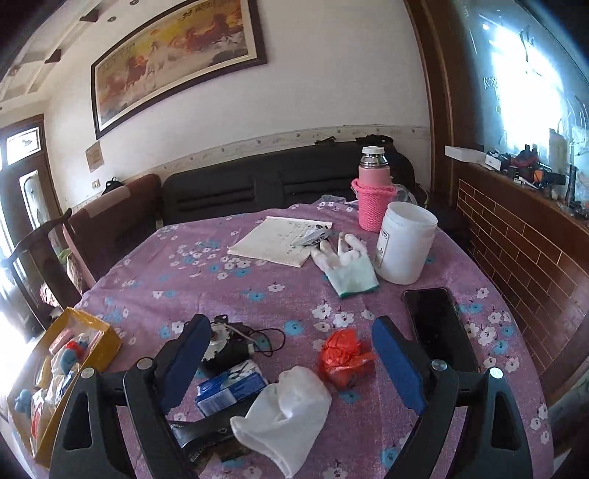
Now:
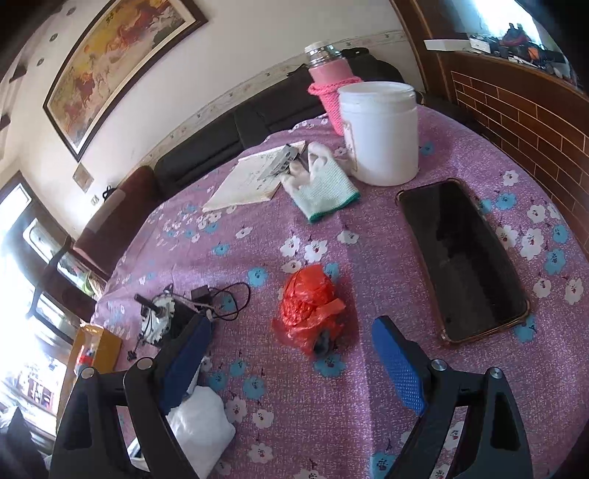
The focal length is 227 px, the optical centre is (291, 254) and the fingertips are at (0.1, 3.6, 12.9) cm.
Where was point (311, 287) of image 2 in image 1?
[351, 342]
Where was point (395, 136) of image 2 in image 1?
[415, 252]
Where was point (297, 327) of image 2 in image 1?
[340, 367]
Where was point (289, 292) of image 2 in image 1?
[331, 343]
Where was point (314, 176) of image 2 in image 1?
[348, 263]
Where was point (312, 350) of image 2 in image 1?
[345, 384]
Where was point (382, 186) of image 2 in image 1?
[393, 282]
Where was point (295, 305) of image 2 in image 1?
[338, 352]
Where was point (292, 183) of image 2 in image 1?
[327, 262]
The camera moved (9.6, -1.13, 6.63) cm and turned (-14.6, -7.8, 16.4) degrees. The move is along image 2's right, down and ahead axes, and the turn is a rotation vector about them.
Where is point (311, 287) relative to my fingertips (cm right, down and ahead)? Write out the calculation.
Same point in image 1: (351, 342)
Lens distortion: too large to triangulate
Depth: about 16.0 cm
Right of the camera = (x - centre x) * depth / focal length = (311 - 291) * 16.0 / 227 = 1.4 cm
Down from the camera = (y - centre y) * depth / focal length = (287 - 254) * 16.0 / 227 = 2.3 cm
From the fingertips = (right, down, depth) - fingertips = (1.4, 2.3, 16.0) - (0.1, 3.6, 12.9) = (1.3, -1.3, 3.1) cm
Is that point where the fingertips would close? no
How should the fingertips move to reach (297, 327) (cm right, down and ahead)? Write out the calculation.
Same point in image 1: (340, 367)
Lens distortion: too large to triangulate
Depth: about 14.6 cm
Right of the camera: about 0.4 cm
Down from the camera: about 4.9 cm
From the fingertips = (right, down, depth) - fingertips = (0.4, 4.9, 14.6) - (0.1, 3.6, 12.9) = (0.3, 1.3, 1.7) cm
Is that point where the fingertips would close? maybe
